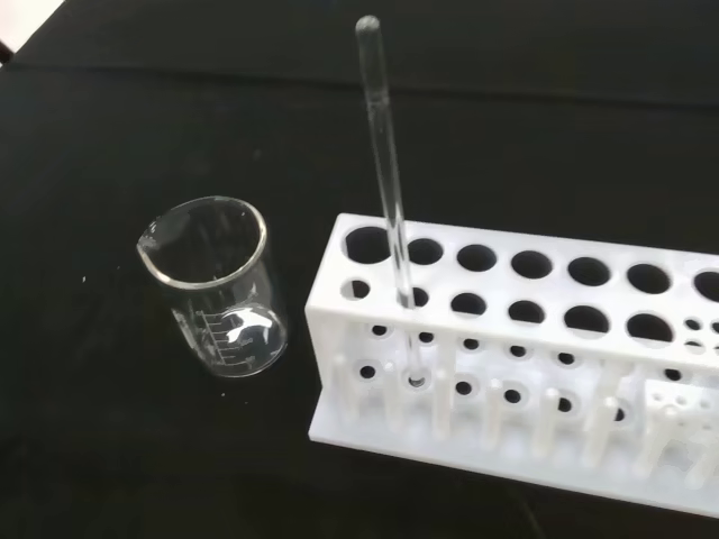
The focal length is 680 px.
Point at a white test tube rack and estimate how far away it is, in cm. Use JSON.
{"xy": [511, 338], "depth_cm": 33.0}
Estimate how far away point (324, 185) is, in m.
0.532
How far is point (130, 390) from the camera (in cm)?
42.7
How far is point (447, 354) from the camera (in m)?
0.352
